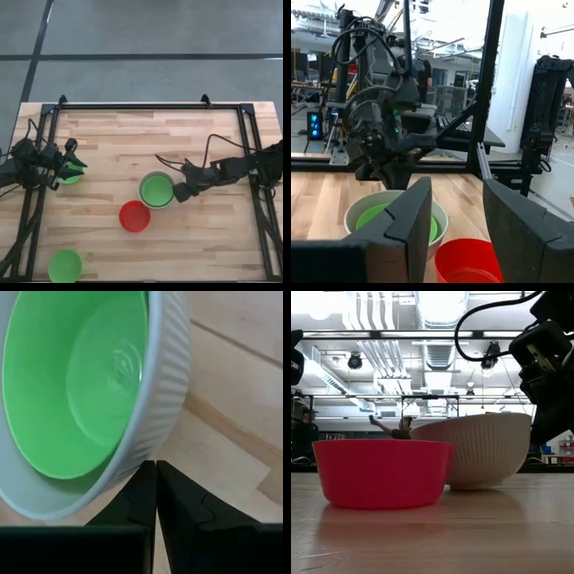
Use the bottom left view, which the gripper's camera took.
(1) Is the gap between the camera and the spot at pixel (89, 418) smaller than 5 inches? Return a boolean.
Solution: False
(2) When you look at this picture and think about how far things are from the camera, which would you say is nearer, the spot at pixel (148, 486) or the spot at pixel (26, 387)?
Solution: The spot at pixel (148, 486).
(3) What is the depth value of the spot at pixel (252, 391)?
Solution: The depth is 5.2 inches.
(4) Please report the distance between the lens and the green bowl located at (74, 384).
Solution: Maybe 6.6 inches.
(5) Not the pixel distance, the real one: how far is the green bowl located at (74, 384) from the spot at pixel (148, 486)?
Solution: My estimate is 4.3 inches.
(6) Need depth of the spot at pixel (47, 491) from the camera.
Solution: Roughly 5.3 inches.
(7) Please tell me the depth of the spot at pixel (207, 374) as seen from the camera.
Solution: Around 5.7 inches.
